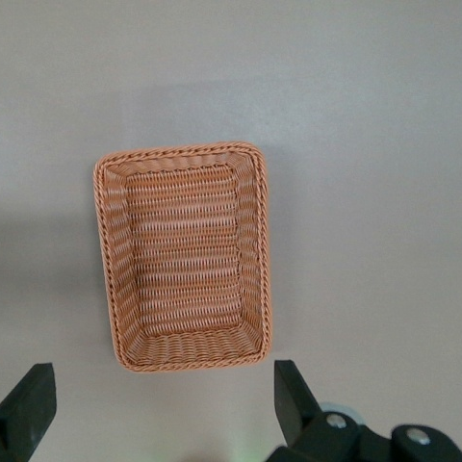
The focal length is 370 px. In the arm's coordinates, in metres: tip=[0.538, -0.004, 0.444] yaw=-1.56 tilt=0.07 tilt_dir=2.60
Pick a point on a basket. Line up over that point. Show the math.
Basket: at (182, 211)
Going straight down, the gripper lands at: (191, 221)
Gap right in the image ≈ -0.014 m
Gap up in the image ≈ 0.016 m
Image right, in the arm's axes = (cos(yaw), sin(yaw)) = (cos(-1.56), sin(-1.56)) = (0.011, -1.000)
Image up, in the arm's axes = (-sin(yaw), cos(yaw)) = (1.000, 0.011)
Move = gap right * image right + gap up * image up = -0.014 * (0.011, -1.000) + 0.016 * (1.000, 0.011) = (0.016, 0.014) m
New position = tip + move = (0.538, -0.004) + (0.016, 0.014) = (0.554, 0.010) m
Length of the move = sqrt(0.016^2 + 0.014^2) = 0.021 m
Already lined up (within 0.02 m)? 0.021 >= 0.02, so no
